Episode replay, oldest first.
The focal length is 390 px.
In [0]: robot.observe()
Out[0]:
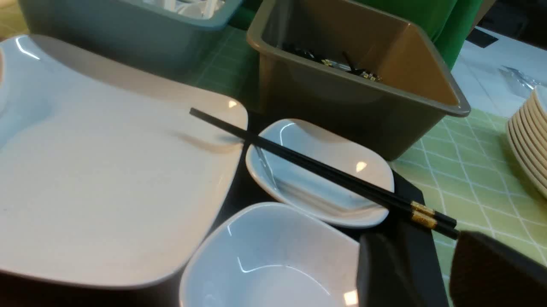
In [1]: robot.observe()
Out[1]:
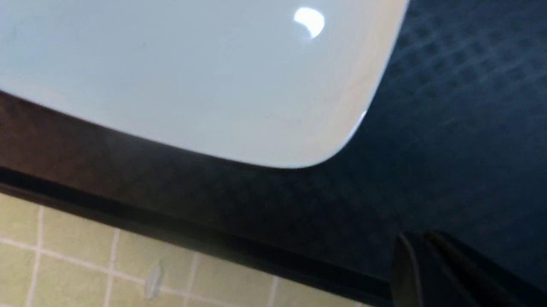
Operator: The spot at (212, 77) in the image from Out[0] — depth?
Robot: 476 mm.
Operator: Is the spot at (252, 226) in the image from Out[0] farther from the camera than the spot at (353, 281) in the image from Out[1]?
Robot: Yep.
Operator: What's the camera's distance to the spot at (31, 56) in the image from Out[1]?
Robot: 220 mm.
